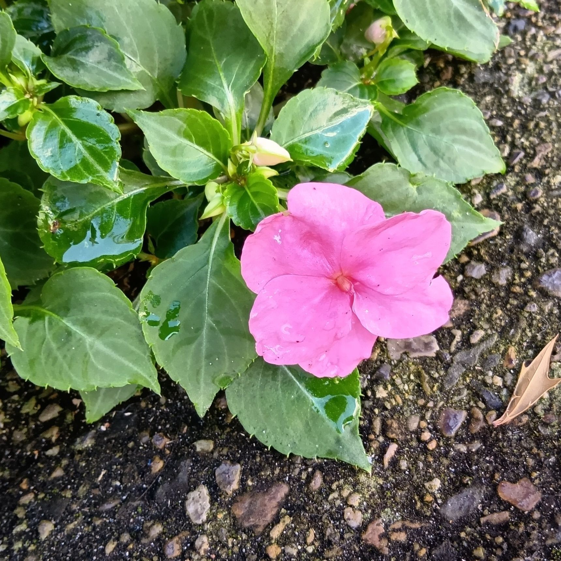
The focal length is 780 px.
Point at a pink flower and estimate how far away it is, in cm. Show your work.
Position in the image: (342, 279)
Edge pixels: (254, 302), (446, 252)
Size in pixels = sqrt((446 - 254)^2 + (302 - 252)^2) = 198 px
Real size ≈ 4.2 cm
Distance from the camera = focal length * real size / size in pixels = 780 * 4.2 / 198 = 16.5 cm
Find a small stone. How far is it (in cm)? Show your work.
Position in the image: (520, 493)
Edge pixels: (497, 487), (540, 499)
Size in pixels = sqrt((540 - 497)^2 + (499 - 487)^2) = 45 px
Real size ≈ 1.1 cm
Distance from the camera = focal length * real size / size in pixels = 780 * 1.1 / 45 = 19.1 cm
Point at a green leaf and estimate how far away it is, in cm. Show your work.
Position in the image: (201, 315)
Edge pixels: (199, 414), (214, 222)
Size in pixels = sqrt((214 - 199)^2 + (414 - 222)^2) = 193 px
Real size ≈ 4.4 cm
Distance from the camera = focal length * real size / size in pixels = 780 * 4.4 / 193 = 17.8 cm
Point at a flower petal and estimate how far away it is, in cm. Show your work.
Position in the image: (397, 252)
Edge pixels: (343, 271), (451, 232)
Size in pixels = sqrt((451 - 343)^2 + (271 - 232)^2) = 115 px
Real size ≈ 2.4 cm
Distance from the camera = focal length * real size / size in pixels = 780 * 2.4 / 115 = 16.3 cm
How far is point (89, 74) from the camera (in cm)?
17.7
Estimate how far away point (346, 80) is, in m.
0.208
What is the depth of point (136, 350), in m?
0.178
